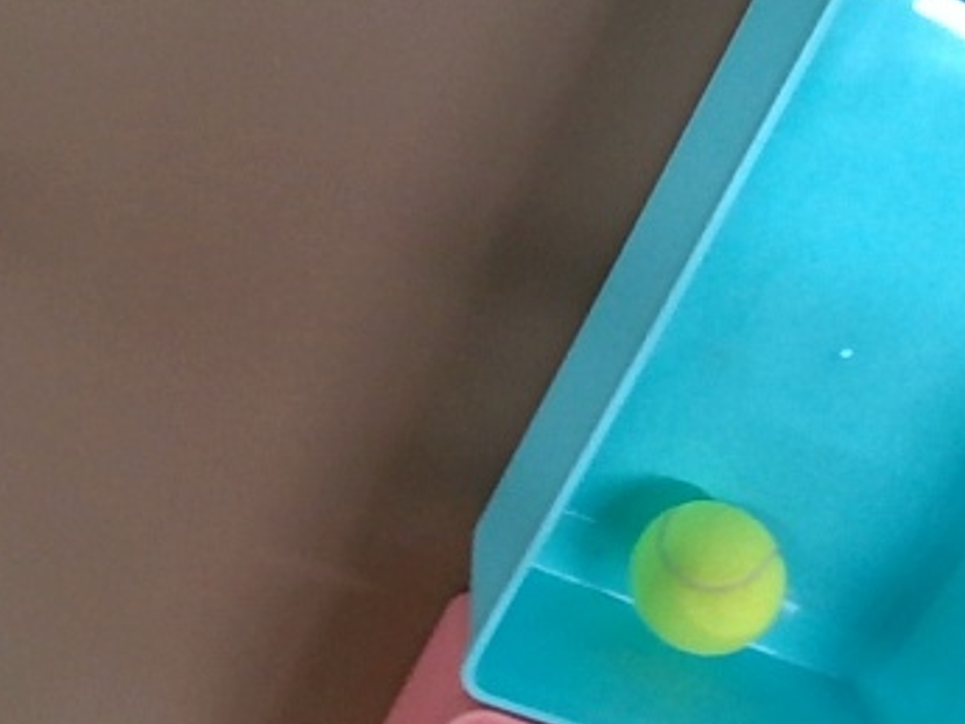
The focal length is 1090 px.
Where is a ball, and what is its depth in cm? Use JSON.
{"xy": [709, 580], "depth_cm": 45.2}
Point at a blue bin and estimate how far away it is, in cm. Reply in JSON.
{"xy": [605, 373], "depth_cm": 39.0}
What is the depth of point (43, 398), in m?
0.483
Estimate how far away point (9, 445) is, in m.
0.493
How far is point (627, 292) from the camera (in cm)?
40.9
